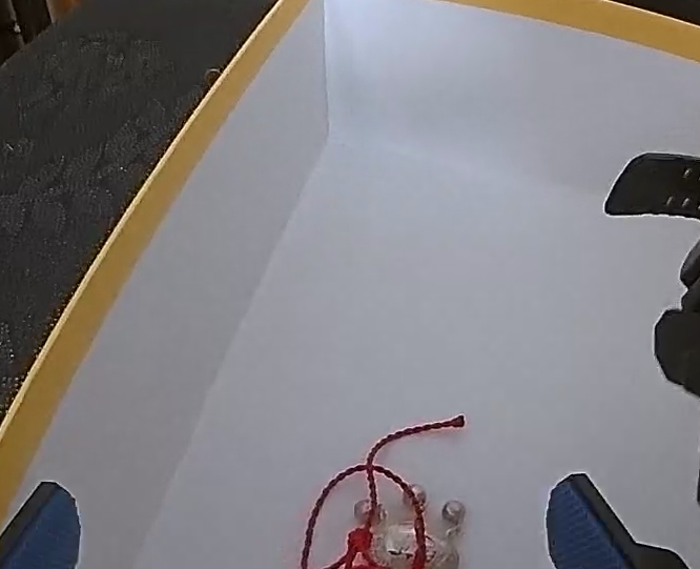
1. How far back is the point at x=337, y=226 relative to the point at x=93, y=440, as seen by the camera?
Options: 0.085 m | 0.051 m | 0.031 m | 0.142 m
0.142 m
2. Depth of the point at x=343, y=387 from the viewer?
Options: 0.488 m | 0.125 m | 0.247 m | 0.965 m
0.247 m
3. Tell me the distance from the camera to the point at x=138, y=59.
Options: 0.399 m | 0.681 m
0.399 m
4. Camera-wise, the point at x=609, y=235 or the point at x=127, y=115, which is closer?
Options: the point at x=127, y=115 | the point at x=609, y=235
the point at x=609, y=235
